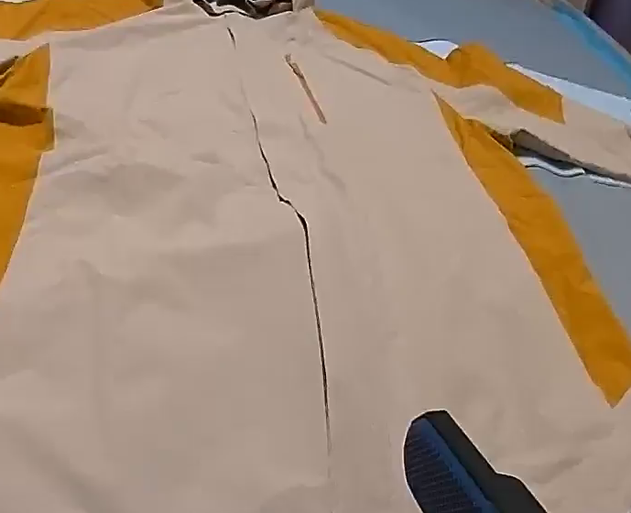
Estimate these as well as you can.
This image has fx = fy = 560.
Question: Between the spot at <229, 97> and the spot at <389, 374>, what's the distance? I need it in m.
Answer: Best guess: 0.339 m.

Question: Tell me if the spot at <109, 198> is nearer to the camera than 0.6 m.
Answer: yep

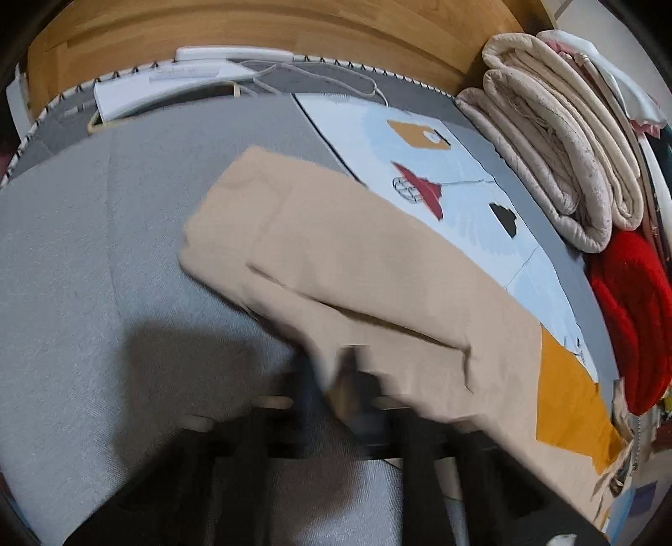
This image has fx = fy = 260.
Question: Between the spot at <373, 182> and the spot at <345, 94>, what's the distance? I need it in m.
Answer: Best guess: 0.221 m.

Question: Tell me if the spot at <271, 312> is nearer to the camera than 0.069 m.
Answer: nope

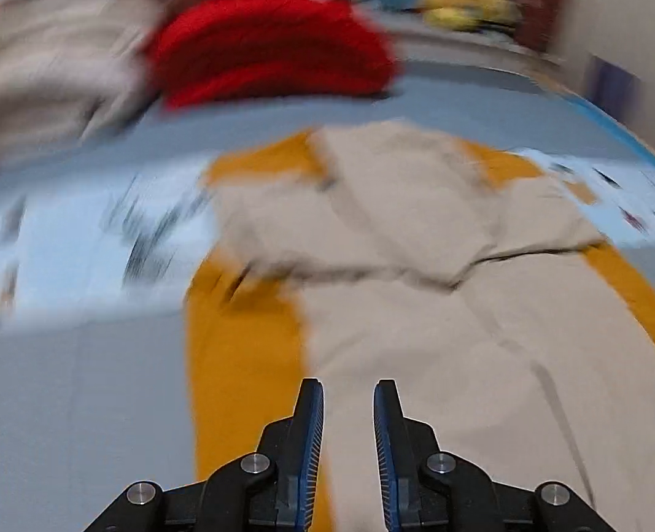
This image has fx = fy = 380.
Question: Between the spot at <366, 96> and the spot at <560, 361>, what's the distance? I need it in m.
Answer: Best guess: 0.767 m.

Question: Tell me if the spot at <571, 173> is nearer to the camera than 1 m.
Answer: yep

